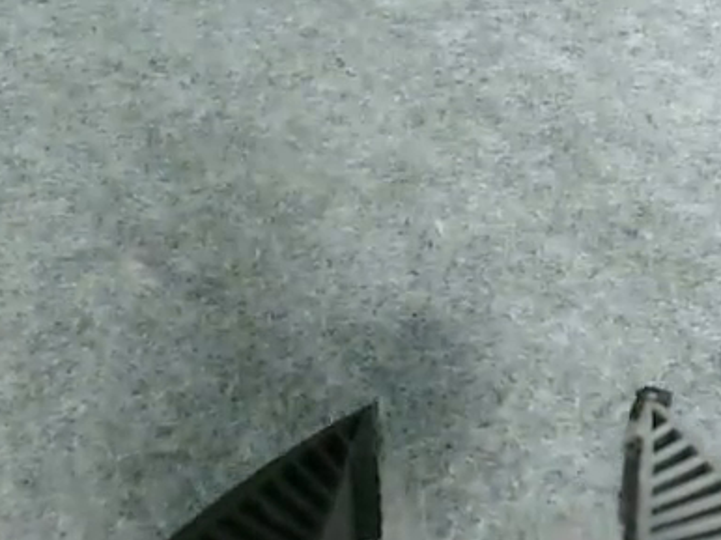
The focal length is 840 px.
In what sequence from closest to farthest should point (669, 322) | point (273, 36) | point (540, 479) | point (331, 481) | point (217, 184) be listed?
point (331, 481) < point (540, 479) < point (669, 322) < point (217, 184) < point (273, 36)

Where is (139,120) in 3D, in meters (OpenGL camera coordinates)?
(-0.070, 0.047, -0.273)

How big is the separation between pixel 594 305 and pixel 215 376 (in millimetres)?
106

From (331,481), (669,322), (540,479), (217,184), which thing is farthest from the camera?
(217,184)

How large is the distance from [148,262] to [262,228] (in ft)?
0.109

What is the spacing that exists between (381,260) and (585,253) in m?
0.060

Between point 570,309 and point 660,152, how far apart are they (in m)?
0.071

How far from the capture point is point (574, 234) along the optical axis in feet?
0.815

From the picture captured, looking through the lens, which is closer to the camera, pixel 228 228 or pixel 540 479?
pixel 540 479

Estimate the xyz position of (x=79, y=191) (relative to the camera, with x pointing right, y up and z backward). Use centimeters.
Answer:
(-8.3, 2.3, -25.6)

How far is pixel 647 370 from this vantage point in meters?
0.222

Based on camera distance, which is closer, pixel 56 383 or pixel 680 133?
pixel 56 383

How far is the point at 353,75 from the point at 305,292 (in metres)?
0.089

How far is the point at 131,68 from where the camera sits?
287mm

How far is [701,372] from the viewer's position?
0.727ft

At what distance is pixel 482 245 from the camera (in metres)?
0.246

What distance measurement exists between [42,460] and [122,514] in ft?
0.084

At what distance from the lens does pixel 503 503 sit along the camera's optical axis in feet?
0.657

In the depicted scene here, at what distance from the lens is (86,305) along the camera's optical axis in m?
0.233

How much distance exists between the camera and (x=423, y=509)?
0.199 meters

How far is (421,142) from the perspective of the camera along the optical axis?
0.883 feet

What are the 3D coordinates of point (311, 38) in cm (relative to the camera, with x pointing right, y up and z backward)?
(-1.7, 8.0, -29.7)

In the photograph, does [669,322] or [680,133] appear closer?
[669,322]
